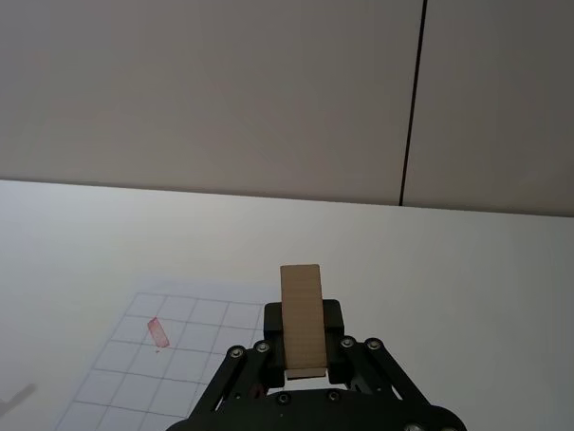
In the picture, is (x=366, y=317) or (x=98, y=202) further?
(x=98, y=202)

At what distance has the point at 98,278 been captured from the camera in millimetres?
470

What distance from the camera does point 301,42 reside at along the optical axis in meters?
0.412

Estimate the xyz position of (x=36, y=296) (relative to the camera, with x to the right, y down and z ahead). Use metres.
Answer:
(-0.306, 0.099, 0.455)

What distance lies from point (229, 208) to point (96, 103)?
0.780ft

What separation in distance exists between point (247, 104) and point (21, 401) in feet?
1.305

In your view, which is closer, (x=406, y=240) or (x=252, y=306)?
(x=252, y=306)

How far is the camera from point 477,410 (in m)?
0.321

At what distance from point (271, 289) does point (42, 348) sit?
10.01 inches

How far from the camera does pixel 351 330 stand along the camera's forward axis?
15.34 inches

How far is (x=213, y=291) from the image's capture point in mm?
441

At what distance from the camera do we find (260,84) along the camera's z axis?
1.495ft

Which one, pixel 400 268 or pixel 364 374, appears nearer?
pixel 364 374

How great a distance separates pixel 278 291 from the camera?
0.434 metres

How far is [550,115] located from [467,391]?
0.303 meters

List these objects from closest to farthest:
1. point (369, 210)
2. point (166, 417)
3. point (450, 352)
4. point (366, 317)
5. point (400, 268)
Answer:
point (166, 417) < point (450, 352) < point (366, 317) < point (400, 268) < point (369, 210)

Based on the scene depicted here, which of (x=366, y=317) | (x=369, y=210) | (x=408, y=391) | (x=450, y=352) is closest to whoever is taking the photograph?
(x=408, y=391)

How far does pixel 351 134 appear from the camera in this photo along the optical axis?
47.2 centimetres

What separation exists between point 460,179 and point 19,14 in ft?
1.943

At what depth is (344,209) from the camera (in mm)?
526

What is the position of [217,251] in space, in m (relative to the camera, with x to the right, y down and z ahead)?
(-0.090, 0.047, 0.489)

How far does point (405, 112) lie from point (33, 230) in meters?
0.546

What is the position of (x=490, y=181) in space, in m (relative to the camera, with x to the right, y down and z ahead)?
(0.258, -0.043, 0.471)
